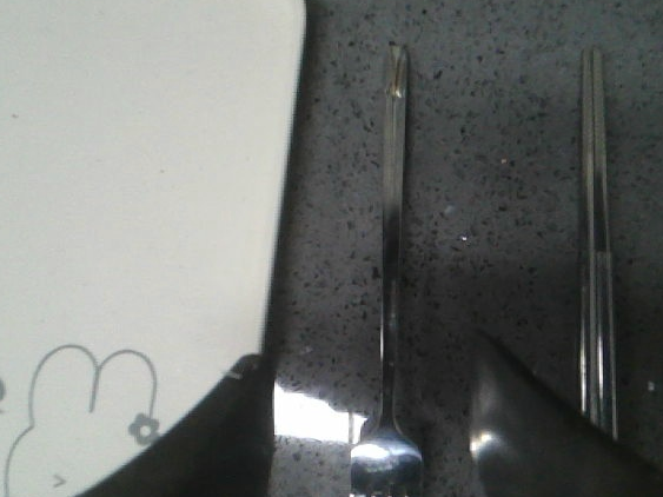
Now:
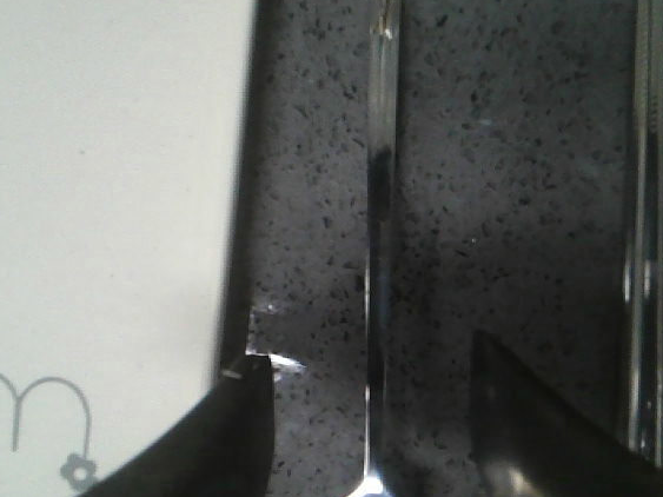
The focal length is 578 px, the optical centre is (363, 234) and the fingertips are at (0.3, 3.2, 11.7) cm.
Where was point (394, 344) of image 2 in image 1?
[403, 321]
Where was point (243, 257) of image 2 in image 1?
[284, 253]
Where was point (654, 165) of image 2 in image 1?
[599, 180]
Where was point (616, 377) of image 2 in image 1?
[578, 346]
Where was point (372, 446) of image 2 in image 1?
[385, 404]
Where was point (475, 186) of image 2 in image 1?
[465, 197]
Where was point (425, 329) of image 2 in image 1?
[427, 309]
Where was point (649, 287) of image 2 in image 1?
[601, 274]
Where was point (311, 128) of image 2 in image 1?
[339, 154]
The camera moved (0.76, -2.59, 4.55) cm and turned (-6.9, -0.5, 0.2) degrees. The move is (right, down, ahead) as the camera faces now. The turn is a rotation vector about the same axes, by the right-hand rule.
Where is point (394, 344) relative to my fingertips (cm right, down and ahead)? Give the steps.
Match in image 1: (403, 321)
Lens distortion: small
With the camera's turn undone = (403, 321) rotated by (6.9, 0.5, -0.2) degrees = (408, 251)
Parallax in y = 251 - 344 = -93 px
Pixels from centre = 251 - 234 = 17 px
Depth = (focal length * move down - pixels from centre * move ahead) / parallax = (578 * (-2.59) - 17 * 4.55) / (-93) = (-1497.02 - 77.35) / (-93) = -1574.37 / (-93) = 16.9 cm
Right of the camera = (x - centre x) * depth / focal length = (394 - 363) * 16.9 / 578 = 0.9 cm
Down from the camera = (y - centre y) * depth / focal length = (344 - 234) * 16.9 / 578 = 3.2 cm
From the fingertips = (right, down, depth) - fingertips = (0.9, 3.2, 16.9) - (0.3, 3.2, 11.7) = (0.6, 0.0, 5.2) cm
Between the fingers? no
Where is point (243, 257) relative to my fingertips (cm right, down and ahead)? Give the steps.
Match in image 1: (284, 253)
Lens distortion: small
With the camera's turn undone = (284, 253) rotated by (6.9, 0.5, -0.2) degrees = (289, 184)
Parallax in y = 184 - 257 = -73 px
Pixels from centre = 184 - 234 = -50 px
Depth = (focal length * move down - pixels from centre * move ahead) / parallax = (578 * (-2.59) - (-50) * 4.55) / (-73) = (-1497.02 - (-227.5)) / (-73) = -1269.52 / (-73) = 17.4 cm
Right of the camera = (x - centre x) * depth / focal length = (243 - 363) * 17.4 / 578 = -3.6 cm
Down from the camera = (y - centre y) * depth / focal length = (257 - 234) * 17.4 / 578 = 0.7 cm
From the fingertips = (right, down, depth) - fingertips = (-3.6, 0.7, 17.4) - (0.3, 3.2, 11.7) = (-3.9, -2.5, 5.7) cm
Between the fingers? no
